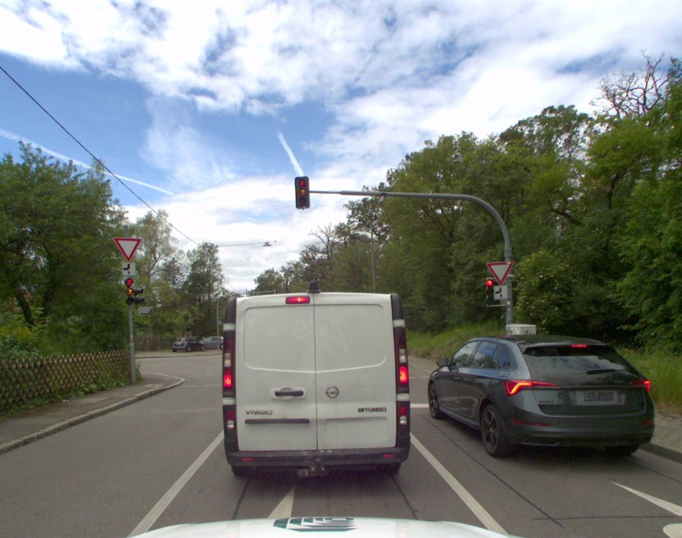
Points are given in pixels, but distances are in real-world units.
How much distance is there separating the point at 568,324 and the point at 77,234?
18.7 metres

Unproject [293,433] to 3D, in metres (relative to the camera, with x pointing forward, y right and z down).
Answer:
(4.38, -0.46, 1.50)

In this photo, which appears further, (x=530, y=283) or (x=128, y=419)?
(x=530, y=283)

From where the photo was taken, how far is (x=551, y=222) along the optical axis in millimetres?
24284

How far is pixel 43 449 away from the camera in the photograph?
6461 mm

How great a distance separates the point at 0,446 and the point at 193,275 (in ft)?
197

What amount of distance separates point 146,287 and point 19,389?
48.6 meters

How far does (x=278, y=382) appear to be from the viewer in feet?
15.2

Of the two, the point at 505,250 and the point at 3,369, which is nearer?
the point at 3,369

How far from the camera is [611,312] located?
18.7m

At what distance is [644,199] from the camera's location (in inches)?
640

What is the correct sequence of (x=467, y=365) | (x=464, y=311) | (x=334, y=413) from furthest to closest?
1. (x=464, y=311)
2. (x=467, y=365)
3. (x=334, y=413)

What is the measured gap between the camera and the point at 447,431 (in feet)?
24.1

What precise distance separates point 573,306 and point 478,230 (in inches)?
296

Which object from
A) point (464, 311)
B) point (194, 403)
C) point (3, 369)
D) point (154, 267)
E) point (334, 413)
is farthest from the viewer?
point (154, 267)

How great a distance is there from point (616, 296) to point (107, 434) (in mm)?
16974

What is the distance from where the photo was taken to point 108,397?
1133 cm

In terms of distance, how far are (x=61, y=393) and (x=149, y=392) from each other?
221 centimetres

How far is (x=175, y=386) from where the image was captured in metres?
14.7

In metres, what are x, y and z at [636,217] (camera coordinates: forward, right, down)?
(15.59, 8.64, -1.41)

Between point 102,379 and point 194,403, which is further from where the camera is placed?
point 102,379

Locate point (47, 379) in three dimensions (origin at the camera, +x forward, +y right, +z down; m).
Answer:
(10.25, -6.53, 2.41)

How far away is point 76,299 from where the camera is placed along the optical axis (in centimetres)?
1470
